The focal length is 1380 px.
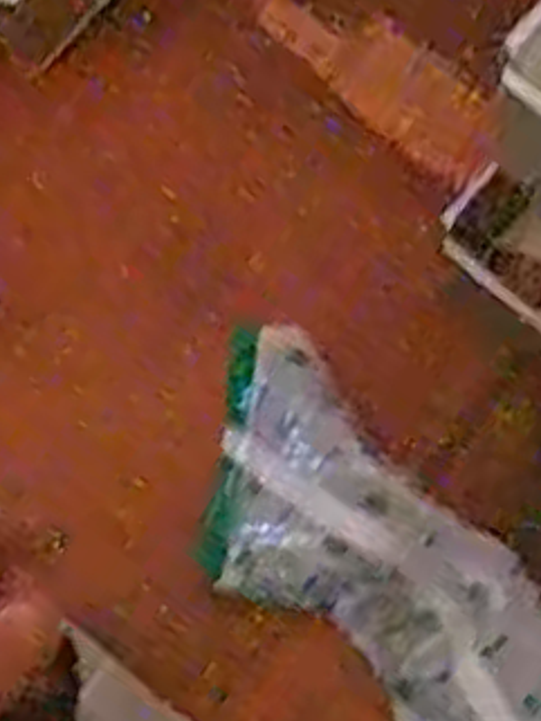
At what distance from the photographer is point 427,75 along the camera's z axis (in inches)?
26.35

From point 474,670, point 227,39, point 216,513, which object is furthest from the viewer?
point 227,39

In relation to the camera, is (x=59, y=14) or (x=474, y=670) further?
(x=59, y=14)

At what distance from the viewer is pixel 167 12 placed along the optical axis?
646 millimetres

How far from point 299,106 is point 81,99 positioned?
0.100 metres

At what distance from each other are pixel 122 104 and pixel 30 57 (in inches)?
1.75

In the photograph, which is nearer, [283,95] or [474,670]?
[474,670]

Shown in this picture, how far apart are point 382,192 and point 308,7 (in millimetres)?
89

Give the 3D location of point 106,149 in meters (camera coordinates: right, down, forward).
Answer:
(-0.073, -0.094, 0.648)

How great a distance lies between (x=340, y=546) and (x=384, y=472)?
1.42 inches

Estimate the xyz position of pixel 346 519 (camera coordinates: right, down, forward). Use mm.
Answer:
(31, 64, 549)

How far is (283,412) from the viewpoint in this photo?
1.906 ft

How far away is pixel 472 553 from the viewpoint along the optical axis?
0.539 meters

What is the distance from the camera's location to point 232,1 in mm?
652

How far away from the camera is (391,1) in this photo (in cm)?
66.8

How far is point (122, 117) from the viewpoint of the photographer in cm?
64.7

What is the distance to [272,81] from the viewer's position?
26.02 inches

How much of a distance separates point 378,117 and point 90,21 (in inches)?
5.41

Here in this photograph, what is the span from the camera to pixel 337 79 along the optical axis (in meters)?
0.665

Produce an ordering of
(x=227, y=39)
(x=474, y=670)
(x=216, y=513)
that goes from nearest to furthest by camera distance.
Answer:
(x=474, y=670), (x=216, y=513), (x=227, y=39)

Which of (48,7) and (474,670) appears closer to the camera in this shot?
(474,670)

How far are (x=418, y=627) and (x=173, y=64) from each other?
0.282 meters

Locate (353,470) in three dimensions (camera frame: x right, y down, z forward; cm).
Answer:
(3.3, 4.4, 55.1)
